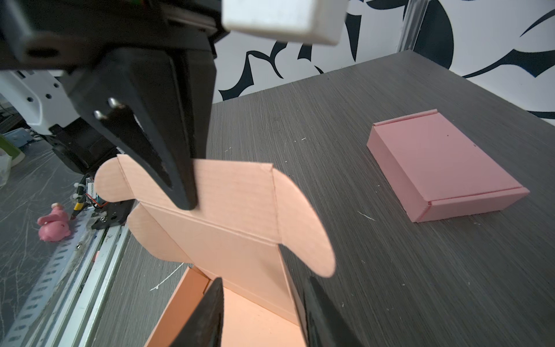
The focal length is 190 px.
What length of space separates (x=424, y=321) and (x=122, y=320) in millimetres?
348

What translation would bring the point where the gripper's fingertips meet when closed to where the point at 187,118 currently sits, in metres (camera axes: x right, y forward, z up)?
(-0.040, 0.008, 0.078)

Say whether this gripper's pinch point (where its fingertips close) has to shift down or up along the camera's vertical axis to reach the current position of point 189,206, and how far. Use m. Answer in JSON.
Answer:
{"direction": "up", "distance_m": 0.033}

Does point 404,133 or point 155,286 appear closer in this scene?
point 155,286

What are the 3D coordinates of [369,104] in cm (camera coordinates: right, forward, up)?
(23.2, 43.0, 14.7)

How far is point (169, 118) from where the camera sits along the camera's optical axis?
3.56 inches

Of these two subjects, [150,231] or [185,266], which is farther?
[185,266]

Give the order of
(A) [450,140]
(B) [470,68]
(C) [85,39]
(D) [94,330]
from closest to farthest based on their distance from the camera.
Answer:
(C) [85,39] < (D) [94,330] < (A) [450,140] < (B) [470,68]

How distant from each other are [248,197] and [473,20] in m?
0.652

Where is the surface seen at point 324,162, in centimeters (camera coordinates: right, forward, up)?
(10.7, 34.9, 2.1)

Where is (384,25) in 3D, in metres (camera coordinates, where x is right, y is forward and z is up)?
(0.344, 0.559, 0.404)

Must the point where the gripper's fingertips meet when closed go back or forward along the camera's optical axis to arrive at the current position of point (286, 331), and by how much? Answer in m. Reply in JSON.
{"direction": "forward", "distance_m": 0.111}

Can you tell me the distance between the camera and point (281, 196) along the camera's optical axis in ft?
0.266

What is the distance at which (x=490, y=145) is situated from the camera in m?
0.304

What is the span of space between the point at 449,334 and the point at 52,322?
47.1 cm

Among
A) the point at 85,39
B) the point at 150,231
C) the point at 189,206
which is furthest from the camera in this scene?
the point at 150,231

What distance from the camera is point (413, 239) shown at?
24.2 centimetres

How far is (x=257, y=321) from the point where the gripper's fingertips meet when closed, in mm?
159

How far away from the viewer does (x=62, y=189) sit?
1.450ft

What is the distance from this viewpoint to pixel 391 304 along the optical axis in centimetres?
20.6

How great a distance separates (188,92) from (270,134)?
1.121 feet

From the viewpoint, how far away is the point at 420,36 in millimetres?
551

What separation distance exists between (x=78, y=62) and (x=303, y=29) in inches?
3.30

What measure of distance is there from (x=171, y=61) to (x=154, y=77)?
0.034ft

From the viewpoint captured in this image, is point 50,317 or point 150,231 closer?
point 150,231

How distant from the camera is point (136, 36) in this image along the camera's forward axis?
0.074 m

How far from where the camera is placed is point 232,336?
0.213 meters
